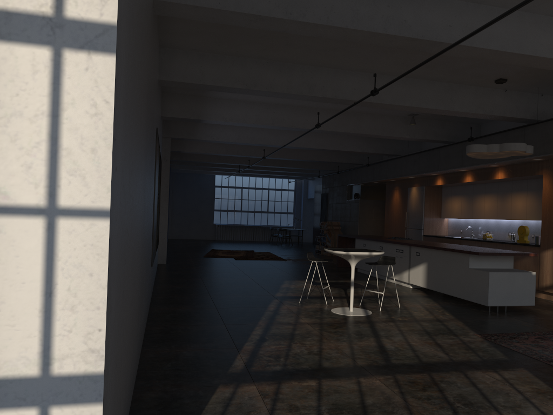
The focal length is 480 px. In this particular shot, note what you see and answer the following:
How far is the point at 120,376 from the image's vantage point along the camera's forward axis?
8.31 feet

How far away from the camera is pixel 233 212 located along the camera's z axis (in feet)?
87.8

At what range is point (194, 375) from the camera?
4201 millimetres

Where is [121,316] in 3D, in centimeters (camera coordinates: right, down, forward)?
(-90, 51, 246)

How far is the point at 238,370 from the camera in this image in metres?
4.36

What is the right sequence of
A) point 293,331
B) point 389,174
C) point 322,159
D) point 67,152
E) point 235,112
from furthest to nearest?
1. point 322,159
2. point 389,174
3. point 235,112
4. point 293,331
5. point 67,152

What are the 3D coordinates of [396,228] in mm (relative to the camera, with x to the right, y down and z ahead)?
(3191, 332, 15372)

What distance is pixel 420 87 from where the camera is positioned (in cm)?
857

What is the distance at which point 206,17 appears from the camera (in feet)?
16.3

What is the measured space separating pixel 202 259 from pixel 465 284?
8.93 meters

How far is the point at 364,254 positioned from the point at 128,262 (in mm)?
4597

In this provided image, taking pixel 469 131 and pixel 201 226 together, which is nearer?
pixel 469 131

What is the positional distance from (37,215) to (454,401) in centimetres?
335

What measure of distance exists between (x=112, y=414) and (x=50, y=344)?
0.59 meters

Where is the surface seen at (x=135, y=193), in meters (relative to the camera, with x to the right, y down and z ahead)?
(-1.07, -0.16, 3.17)

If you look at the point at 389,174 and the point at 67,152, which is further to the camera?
the point at 389,174

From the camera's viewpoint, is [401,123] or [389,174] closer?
[401,123]

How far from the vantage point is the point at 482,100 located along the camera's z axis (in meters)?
8.90

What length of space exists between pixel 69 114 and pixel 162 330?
14.4 ft

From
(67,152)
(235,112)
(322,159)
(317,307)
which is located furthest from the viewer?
(322,159)

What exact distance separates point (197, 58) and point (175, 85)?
1.83 ft

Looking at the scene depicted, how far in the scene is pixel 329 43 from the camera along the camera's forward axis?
697 centimetres

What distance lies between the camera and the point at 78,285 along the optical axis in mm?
1796
